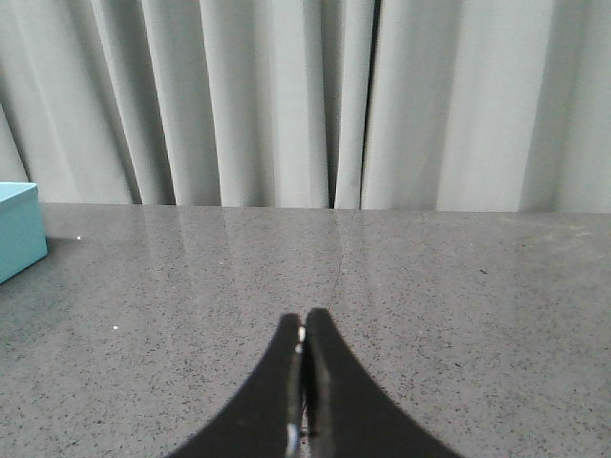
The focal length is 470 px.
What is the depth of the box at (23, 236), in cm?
61.6
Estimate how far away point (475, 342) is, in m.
0.437
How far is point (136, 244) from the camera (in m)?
0.677
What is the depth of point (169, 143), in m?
0.785
